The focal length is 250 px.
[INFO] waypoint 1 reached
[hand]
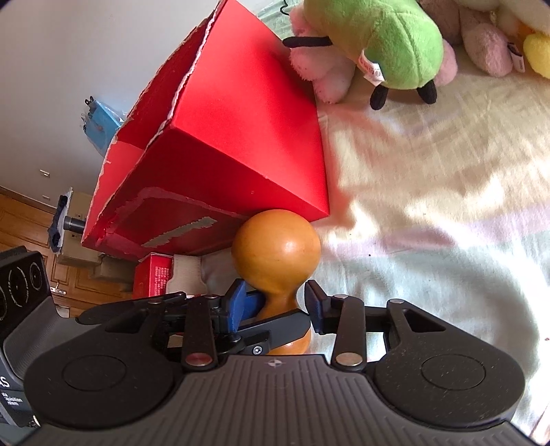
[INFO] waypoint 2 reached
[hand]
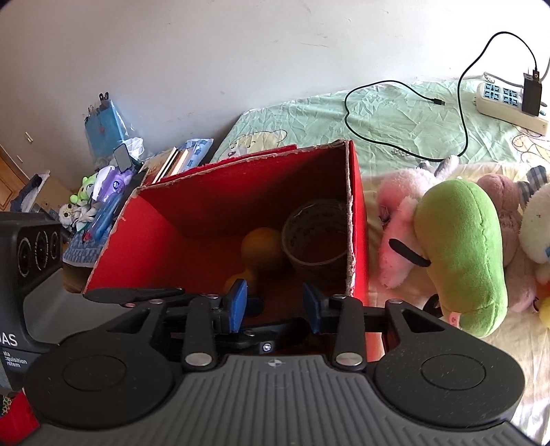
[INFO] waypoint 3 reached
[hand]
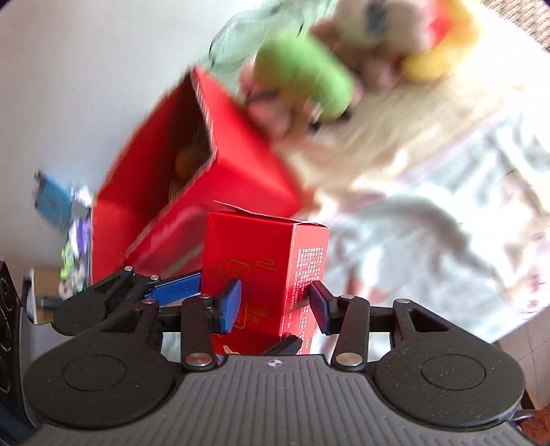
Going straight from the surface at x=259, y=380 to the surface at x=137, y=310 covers 5 centimetres.
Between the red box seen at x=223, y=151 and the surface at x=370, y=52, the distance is 21 centimetres.
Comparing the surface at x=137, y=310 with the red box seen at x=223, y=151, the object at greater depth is the red box seen at x=223, y=151.
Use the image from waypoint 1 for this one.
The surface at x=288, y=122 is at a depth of 18 centimetres.
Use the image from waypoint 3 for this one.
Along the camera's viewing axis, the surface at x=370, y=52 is 23 centimetres out.
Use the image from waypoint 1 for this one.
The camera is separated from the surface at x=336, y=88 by 20 centimetres.
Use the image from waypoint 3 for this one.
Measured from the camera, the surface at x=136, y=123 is 73 centimetres away.
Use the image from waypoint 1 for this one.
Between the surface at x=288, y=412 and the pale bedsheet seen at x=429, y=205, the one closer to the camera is the surface at x=288, y=412.
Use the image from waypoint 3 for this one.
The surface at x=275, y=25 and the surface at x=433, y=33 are 38 centimetres apart.
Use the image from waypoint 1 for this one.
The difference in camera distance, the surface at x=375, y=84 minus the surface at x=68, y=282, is -175 centimetres.
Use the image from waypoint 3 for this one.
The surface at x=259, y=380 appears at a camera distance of 5 centimetres.
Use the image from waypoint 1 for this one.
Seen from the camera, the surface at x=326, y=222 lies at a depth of 19 centimetres.
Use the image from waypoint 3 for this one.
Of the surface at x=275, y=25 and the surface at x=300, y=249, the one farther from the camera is the surface at x=275, y=25.
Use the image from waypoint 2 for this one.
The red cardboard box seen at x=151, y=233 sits 35 centimetres from the camera.
